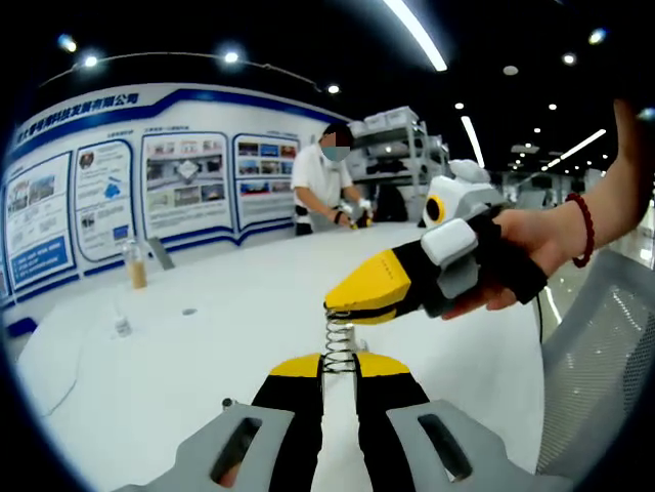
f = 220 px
### the point at (226, 216) or the point at (288, 262) nearer to camera
Reply in plain English.
The nearer one is the point at (288, 262).

### What is the Euclidean distance between the point at (288, 242) and the point at (386, 171) (m)? Reply in plain English.
About 1.60 metres.

### Give me the range from the camera to the point at (288, 242). (in m) Reply in plain English.
The point at (288, 242) sits about 1.22 metres away.

### Say whether the point at (465, 181) is located less than 0.1 metres from the camera that shot this. Return a boolean.
false

### From this vantage point, how far off is the point at (264, 269) (m)? Reply in plain English.
Roughly 0.71 metres from the viewpoint.

### Is the point at (221, 145) or is the point at (386, 171) the farther one from the camera? Reply in plain English.
The point at (386, 171) is more distant.

